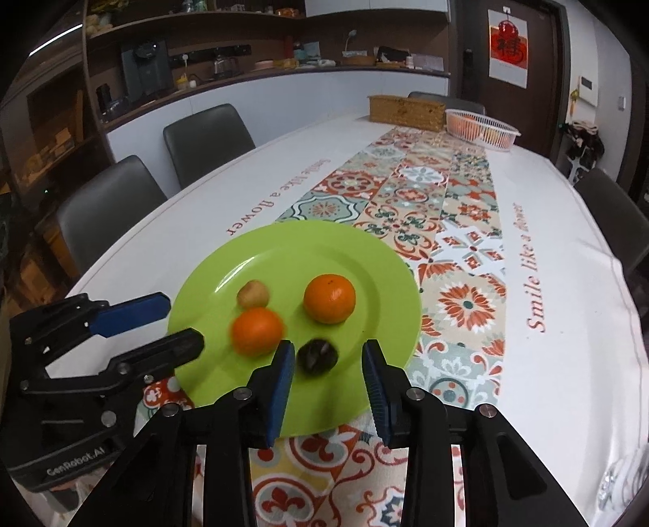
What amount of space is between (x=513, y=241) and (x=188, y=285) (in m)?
0.392

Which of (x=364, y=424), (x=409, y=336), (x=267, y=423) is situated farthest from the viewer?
(x=409, y=336)

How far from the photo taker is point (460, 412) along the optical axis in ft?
0.227

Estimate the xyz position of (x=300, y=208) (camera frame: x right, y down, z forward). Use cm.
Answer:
(-3.9, -9.8, 33.8)

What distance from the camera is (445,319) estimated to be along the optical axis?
198 mm

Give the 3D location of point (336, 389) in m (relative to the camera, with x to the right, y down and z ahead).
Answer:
(0.005, 0.072, 0.153)

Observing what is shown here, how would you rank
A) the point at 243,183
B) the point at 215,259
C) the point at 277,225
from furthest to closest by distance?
the point at 243,183, the point at 277,225, the point at 215,259

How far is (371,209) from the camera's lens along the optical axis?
0.322m

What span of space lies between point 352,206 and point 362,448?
286 mm

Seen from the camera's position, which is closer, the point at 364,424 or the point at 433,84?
the point at 364,424

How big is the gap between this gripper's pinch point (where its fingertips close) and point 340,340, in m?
0.060

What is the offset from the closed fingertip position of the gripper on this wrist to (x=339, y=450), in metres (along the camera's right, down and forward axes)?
(0.006, 0.075, 0.006)

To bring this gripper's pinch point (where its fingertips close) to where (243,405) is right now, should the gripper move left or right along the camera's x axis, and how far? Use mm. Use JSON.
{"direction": "left", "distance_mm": 28}

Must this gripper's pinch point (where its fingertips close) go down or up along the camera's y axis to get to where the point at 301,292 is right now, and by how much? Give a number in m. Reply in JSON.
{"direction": "up", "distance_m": 0.024}

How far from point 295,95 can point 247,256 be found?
4.858ft

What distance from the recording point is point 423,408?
2.69 inches

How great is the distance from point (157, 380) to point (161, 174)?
0.981m

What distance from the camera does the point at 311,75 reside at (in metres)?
1.268

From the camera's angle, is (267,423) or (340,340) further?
(340,340)

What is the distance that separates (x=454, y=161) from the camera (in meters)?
0.457

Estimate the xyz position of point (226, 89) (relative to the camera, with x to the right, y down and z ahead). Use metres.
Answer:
(-0.470, -0.879, 0.842)

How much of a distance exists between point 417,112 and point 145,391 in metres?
0.914

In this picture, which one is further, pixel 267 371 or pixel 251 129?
pixel 251 129

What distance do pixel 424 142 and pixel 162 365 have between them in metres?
0.693

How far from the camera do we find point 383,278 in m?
0.214

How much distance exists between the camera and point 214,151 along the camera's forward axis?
33.23 inches

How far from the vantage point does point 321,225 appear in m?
0.268
